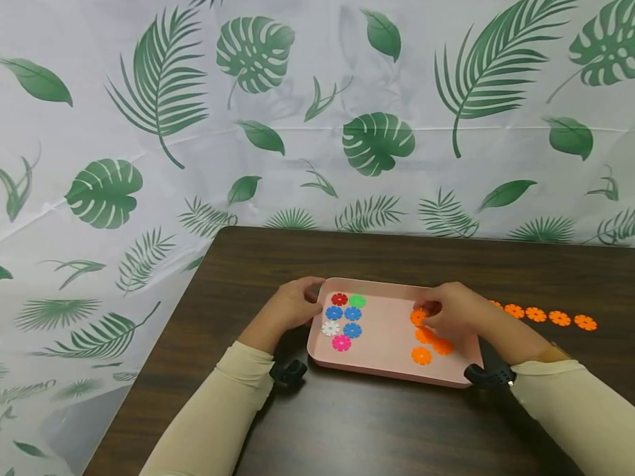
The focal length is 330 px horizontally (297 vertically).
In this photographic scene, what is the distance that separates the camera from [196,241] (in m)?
0.808

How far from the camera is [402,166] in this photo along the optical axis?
0.717 m

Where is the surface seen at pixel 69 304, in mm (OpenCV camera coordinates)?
(-508, 152, 666)

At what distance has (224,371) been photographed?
44.5cm

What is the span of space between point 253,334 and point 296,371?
0.092 metres

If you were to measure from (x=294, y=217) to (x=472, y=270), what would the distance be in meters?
0.428

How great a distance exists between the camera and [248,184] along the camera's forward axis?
779mm

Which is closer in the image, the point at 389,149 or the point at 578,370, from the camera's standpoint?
the point at 578,370

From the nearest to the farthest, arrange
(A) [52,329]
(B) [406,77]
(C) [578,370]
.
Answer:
(C) [578,370] → (B) [406,77] → (A) [52,329]

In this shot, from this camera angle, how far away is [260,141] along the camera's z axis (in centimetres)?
72.3

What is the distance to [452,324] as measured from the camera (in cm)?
54.0

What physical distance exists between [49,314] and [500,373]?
81.1 cm

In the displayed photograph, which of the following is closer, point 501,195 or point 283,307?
point 283,307

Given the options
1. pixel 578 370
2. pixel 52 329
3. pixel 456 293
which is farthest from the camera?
pixel 52 329

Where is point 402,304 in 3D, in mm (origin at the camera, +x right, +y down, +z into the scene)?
(166, 145, 653)

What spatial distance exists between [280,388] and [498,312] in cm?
35.8

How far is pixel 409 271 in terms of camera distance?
72.2 cm

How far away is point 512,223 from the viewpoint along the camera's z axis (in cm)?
78.4

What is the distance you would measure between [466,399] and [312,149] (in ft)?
1.915

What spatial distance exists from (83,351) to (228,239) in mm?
435

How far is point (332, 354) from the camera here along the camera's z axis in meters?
0.566

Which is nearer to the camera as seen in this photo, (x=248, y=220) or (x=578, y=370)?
(x=578, y=370)

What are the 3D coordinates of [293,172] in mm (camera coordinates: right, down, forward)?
(-57, -168, 762)
